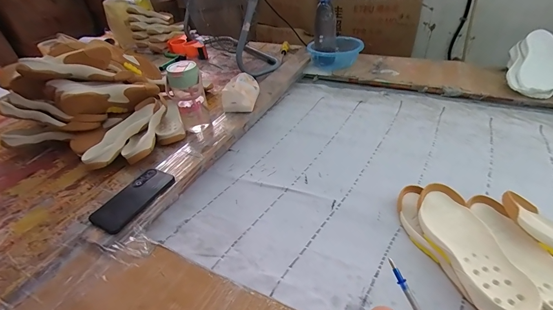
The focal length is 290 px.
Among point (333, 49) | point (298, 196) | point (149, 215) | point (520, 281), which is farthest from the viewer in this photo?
point (333, 49)

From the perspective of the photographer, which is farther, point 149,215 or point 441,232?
point 149,215

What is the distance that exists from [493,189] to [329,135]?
1.337ft

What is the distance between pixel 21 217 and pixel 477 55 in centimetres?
266.1

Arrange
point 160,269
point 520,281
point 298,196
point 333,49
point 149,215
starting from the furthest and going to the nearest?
point 333,49 > point 298,196 > point 149,215 > point 160,269 > point 520,281

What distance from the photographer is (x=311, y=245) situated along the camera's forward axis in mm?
546

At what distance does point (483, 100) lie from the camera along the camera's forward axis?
0.918 metres

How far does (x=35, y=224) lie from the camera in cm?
57.4

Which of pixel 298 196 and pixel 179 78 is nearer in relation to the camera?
pixel 298 196

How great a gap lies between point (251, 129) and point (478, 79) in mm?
820

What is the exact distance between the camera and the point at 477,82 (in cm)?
99.3

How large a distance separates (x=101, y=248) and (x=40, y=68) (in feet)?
1.589

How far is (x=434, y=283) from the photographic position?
0.473 metres

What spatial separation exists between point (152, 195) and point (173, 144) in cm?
20.5

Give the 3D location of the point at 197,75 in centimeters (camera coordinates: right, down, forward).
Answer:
(-20.4, -20.6, 74.0)

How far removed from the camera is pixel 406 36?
202.0 cm

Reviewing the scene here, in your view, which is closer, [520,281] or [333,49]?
[520,281]

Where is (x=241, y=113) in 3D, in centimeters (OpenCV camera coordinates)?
(-10.5, -12.4, 85.4)

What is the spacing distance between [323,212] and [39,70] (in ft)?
2.485

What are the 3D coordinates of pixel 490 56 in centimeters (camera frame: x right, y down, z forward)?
(154.3, -71.3, 206.0)

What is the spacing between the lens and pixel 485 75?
101.7 cm

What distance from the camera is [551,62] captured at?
87.8 cm

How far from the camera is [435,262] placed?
0.495 m
